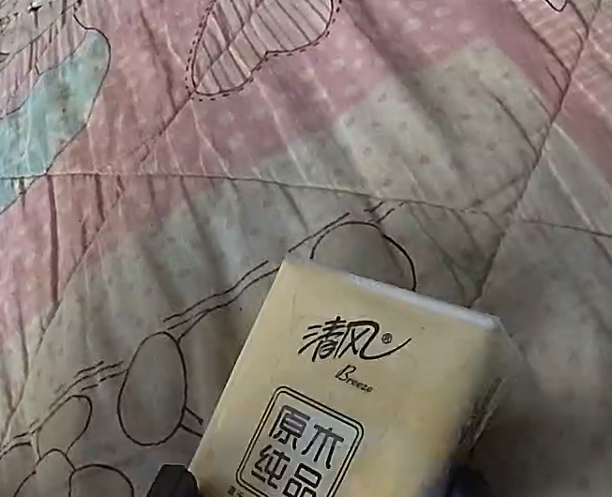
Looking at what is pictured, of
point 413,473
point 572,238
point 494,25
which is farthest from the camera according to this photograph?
point 494,25

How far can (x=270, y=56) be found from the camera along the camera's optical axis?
19.3 cm

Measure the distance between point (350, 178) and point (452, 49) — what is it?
0.054 meters

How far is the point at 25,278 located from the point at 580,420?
181 mm

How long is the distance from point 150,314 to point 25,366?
0.053 metres

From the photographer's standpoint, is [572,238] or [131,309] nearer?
[572,238]

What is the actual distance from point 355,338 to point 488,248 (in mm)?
50

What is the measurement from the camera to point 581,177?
0.136 metres

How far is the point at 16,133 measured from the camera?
9.29 inches

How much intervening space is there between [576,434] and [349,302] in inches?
2.29

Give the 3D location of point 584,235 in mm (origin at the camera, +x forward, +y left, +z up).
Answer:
(129, -67, 5)

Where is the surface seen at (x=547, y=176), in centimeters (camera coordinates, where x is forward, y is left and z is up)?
(13.9, -6.2, 2.0)

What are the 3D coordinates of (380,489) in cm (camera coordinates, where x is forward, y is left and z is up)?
(9.2, -1.3, -4.1)

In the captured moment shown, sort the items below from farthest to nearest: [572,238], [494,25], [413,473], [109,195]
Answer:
[109,195]
[494,25]
[572,238]
[413,473]

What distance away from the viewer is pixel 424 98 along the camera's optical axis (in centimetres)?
16.2

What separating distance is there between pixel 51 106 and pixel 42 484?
0.522 ft

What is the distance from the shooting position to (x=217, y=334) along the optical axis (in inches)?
5.97

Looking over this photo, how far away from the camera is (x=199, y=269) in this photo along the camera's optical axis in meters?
0.163

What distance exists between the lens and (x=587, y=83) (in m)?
0.146

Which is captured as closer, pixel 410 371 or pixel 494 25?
pixel 410 371

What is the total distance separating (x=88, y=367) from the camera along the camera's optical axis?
0.535 ft

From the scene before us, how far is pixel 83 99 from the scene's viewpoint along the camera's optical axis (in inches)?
8.79

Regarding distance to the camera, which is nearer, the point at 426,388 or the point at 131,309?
the point at 426,388
